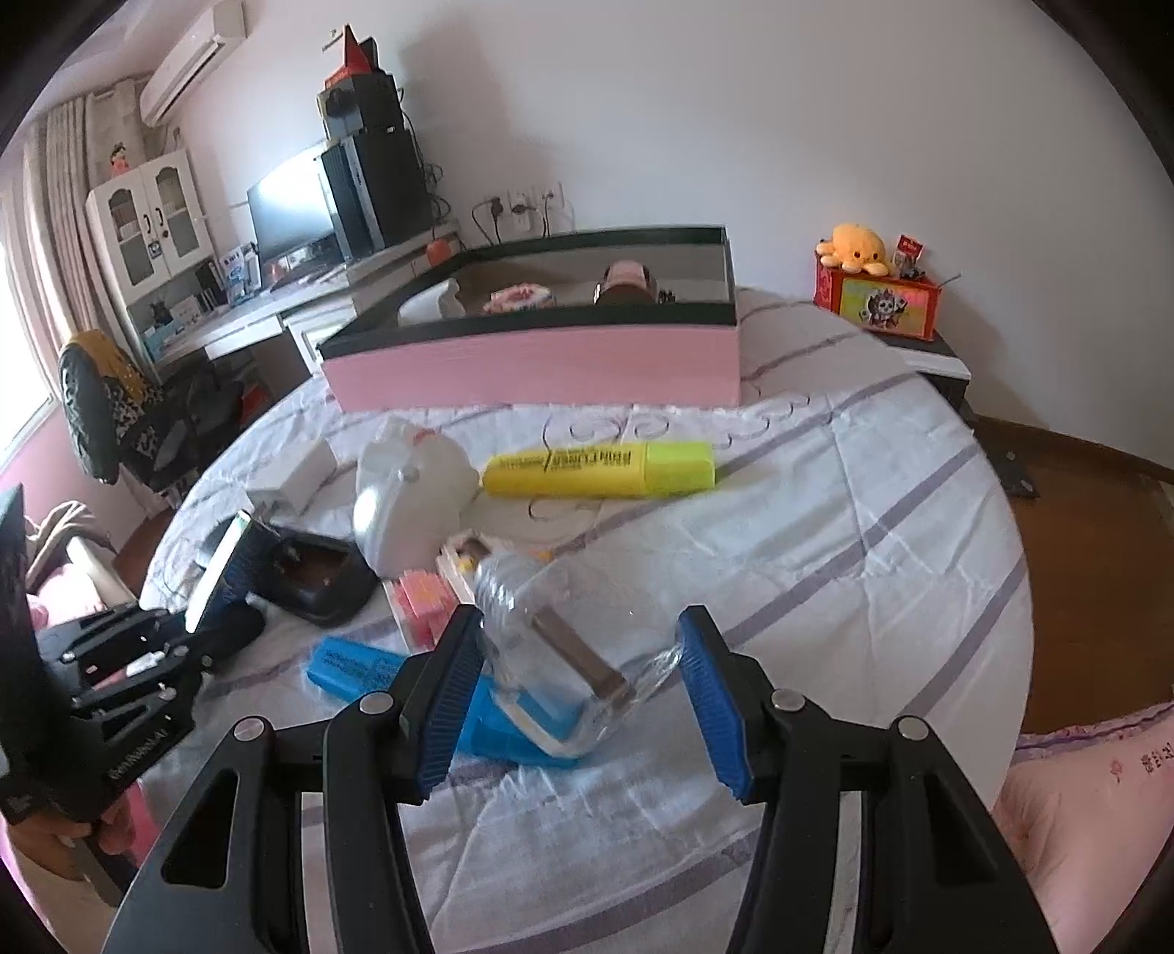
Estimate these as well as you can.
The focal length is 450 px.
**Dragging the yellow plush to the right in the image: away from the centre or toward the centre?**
away from the centre

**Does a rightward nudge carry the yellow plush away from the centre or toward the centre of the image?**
away from the centre

